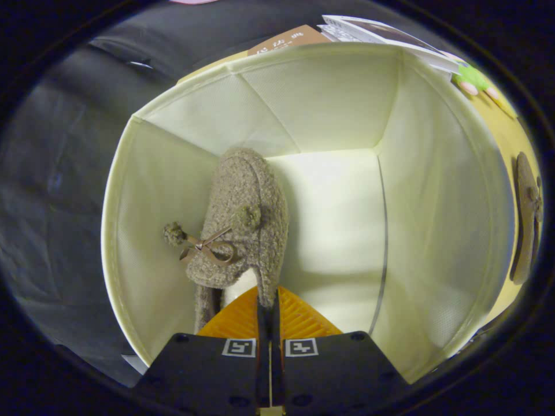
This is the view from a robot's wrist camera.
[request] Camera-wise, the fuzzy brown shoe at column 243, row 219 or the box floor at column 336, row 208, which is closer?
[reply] The fuzzy brown shoe.
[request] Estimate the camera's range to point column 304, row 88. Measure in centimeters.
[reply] 9.2 centimeters.
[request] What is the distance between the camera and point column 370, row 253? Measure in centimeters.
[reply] 16.7 centimeters.
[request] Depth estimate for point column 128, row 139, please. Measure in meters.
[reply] 0.097 meters.
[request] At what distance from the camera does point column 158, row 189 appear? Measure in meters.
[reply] 0.129 meters.
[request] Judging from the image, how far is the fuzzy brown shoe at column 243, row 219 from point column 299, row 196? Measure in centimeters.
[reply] 9.6 centimeters.
